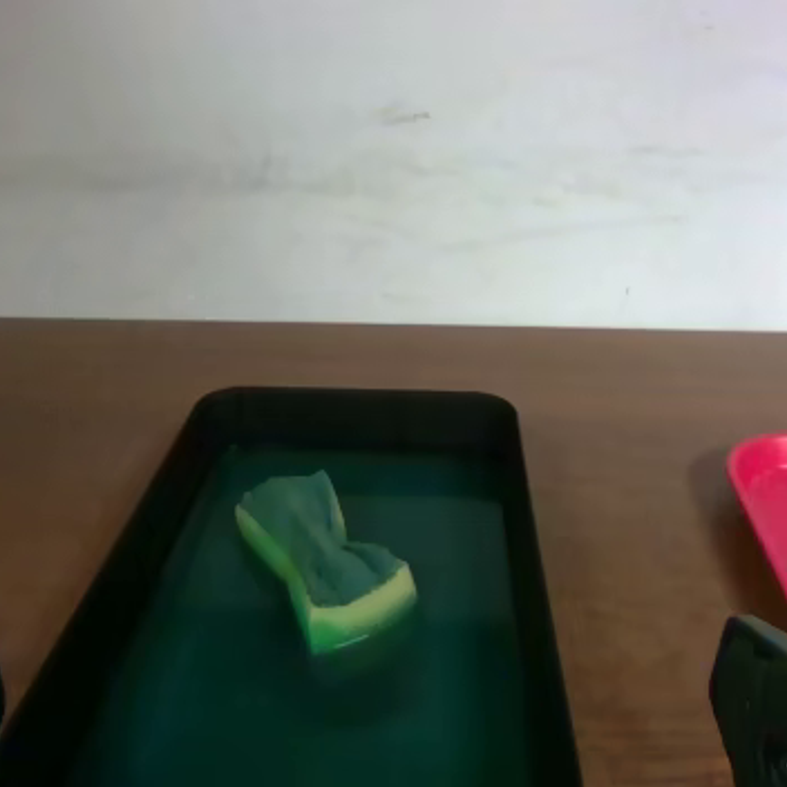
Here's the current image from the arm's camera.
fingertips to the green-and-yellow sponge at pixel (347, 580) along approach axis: 0.184 meters
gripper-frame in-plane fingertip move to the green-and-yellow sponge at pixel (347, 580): left by 0.006 meters / down by 0.139 meters
